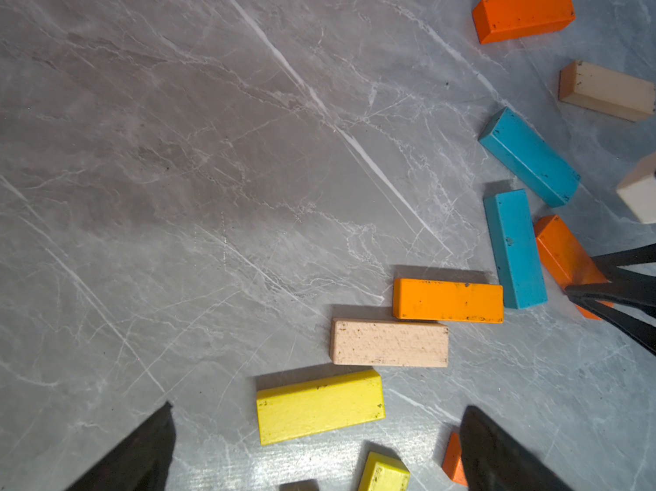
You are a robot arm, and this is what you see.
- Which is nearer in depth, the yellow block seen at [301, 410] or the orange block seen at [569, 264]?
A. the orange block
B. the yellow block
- B
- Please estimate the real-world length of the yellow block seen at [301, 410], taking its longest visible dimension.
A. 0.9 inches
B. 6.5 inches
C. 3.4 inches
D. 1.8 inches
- C
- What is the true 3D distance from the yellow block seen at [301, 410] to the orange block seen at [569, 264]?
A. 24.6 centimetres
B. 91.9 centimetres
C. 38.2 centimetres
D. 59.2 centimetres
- A
